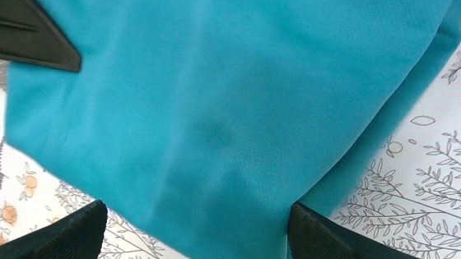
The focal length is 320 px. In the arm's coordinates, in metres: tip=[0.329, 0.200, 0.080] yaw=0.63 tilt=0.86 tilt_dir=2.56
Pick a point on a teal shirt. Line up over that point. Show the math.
Teal shirt: pixel (225, 88)
Spot straight below the gripper: (220, 194)
Gap right in the image ~ 0.003 m
Gap up in the image ~ 0.060 m
Image right, in the arm's axes = (cos(yaw), sin(yaw)) = (cos(0.63), sin(0.63)) = (0.808, 0.589)
Image up, in the arm's axes = (-sin(yaw), cos(yaw)) = (-0.589, 0.808)
Move = gap right * image right + gap up * image up = 0.003 * (0.808, 0.589) + 0.060 * (-0.589, 0.808) = (-0.033, 0.050) m
New position = tip + move = (0.329, 0.200) + (-0.033, 0.050) = (0.296, 0.250) m
Distance to move = sqrt((-0.033)**2 + 0.050**2) = 0.060 m
Lined up before moving (within 0.02 m)? 0.060 >= 0.02, so no
